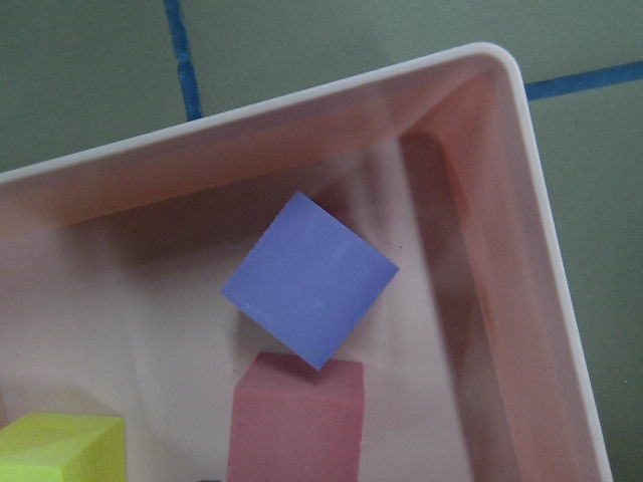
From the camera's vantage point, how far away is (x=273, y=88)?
27.9 cm

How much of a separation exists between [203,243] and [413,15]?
0.18 meters

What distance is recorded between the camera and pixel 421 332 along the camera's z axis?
0.902 feet

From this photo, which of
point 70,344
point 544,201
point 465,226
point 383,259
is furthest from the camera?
point 70,344

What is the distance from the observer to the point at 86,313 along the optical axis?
289 millimetres

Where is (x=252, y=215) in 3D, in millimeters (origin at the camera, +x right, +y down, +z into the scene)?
(-42, -15, 280)

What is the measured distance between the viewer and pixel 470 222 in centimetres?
26.1

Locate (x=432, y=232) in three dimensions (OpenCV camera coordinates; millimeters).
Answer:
(64, -4, 273)

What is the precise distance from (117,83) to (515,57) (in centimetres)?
23.9

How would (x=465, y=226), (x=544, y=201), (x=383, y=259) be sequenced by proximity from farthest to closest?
1. (x=465, y=226)
2. (x=383, y=259)
3. (x=544, y=201)

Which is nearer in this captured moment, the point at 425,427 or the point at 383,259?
the point at 383,259

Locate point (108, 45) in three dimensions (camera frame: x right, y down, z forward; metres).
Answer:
(-0.132, -0.119, 0.285)

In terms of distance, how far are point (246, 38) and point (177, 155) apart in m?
0.12

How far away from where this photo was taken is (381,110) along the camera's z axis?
0.692 feet

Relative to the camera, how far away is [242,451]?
22.3cm

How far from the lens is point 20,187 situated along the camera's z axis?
0.638ft

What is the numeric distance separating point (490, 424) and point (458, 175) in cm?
14.8

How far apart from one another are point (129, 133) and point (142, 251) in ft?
0.24

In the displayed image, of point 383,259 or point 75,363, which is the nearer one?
point 383,259

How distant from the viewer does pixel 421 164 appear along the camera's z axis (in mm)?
272

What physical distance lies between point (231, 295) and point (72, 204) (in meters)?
0.10

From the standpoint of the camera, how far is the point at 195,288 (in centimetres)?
28.4
